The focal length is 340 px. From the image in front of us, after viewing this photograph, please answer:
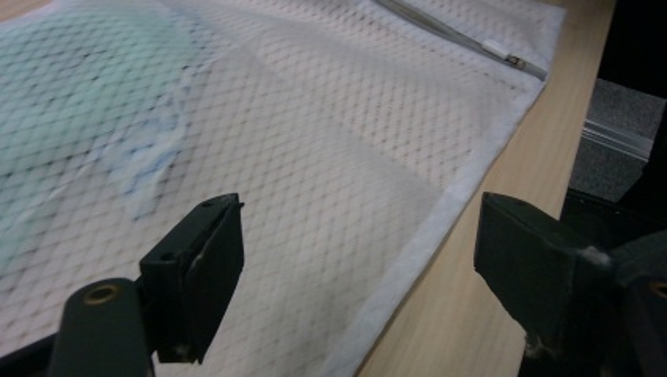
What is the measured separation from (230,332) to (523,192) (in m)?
0.154

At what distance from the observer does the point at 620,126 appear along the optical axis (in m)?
1.060

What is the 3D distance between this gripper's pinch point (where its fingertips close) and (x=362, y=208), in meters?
0.051

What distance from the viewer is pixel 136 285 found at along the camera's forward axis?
0.215 ft

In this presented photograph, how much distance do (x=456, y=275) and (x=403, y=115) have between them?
0.307 feet

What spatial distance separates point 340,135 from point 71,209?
131mm

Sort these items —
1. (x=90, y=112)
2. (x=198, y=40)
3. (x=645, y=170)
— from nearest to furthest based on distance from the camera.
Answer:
(x=90, y=112) → (x=198, y=40) → (x=645, y=170)

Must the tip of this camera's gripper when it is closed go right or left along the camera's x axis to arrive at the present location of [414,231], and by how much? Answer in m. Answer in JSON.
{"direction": "right", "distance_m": 0.028}

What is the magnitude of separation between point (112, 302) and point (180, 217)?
0.333ft

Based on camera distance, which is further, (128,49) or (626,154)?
(626,154)

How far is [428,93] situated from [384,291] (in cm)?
12.4

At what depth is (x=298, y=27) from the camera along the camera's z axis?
23.4 cm

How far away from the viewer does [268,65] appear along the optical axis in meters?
0.209

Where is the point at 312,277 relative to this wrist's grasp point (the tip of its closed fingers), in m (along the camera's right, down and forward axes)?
(-0.019, 0.031, 0.033)

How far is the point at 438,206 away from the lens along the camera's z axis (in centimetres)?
16.7

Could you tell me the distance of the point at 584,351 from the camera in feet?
0.221

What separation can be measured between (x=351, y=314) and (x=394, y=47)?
175mm

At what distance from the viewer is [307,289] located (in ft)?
0.471

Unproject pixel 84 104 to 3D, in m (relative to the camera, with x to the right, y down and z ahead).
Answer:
(-0.124, -0.042, 0.169)

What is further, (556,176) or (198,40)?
(198,40)

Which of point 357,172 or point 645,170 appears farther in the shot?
point 645,170

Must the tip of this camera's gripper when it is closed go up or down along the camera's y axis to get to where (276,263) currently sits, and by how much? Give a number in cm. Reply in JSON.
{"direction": "down", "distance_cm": 2.5}

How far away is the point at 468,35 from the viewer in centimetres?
23.5

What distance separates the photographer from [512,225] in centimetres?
8.2

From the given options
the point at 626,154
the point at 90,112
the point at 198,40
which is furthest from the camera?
the point at 626,154

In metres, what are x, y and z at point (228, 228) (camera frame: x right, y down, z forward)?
(-0.027, 0.010, 0.087)

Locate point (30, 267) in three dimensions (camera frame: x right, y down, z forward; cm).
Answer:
(-12.5, 3.3, 14.0)
